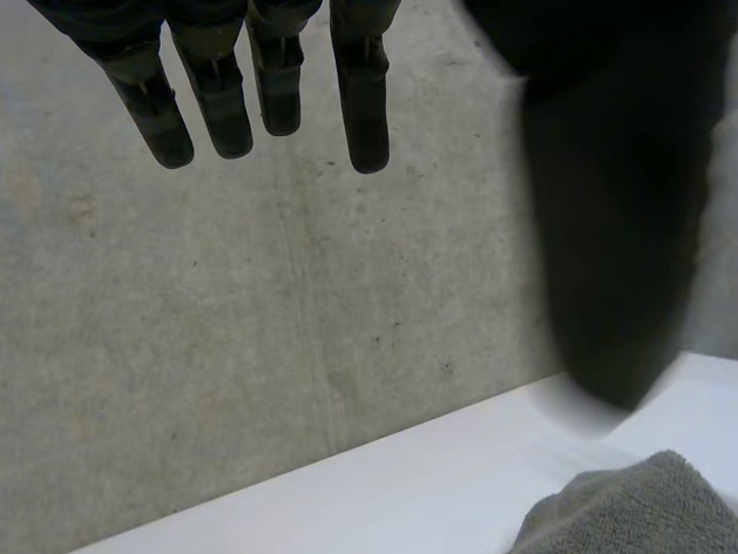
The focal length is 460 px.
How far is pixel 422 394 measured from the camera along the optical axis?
29.27 inches

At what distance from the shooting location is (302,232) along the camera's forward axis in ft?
2.162

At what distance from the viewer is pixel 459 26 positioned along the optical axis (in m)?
0.751

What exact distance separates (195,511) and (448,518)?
332 mm

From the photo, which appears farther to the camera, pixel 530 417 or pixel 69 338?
pixel 530 417

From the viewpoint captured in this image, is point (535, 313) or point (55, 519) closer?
point (55, 519)

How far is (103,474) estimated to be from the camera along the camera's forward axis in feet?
1.863

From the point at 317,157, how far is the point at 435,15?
0.313 metres

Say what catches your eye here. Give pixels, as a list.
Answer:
- towel (640, 513)

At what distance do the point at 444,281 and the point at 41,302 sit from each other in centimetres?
55.2

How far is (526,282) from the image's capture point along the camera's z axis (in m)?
0.819

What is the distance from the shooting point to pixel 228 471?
627 millimetres

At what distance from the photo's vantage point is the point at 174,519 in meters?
0.587

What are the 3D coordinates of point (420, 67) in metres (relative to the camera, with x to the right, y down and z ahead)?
(0.081, -0.330, 0.725)

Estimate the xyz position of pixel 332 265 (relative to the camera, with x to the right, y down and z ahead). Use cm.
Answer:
(-5.3, -1.6, 67.8)

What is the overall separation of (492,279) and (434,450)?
11.92 inches

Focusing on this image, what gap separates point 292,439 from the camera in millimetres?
662
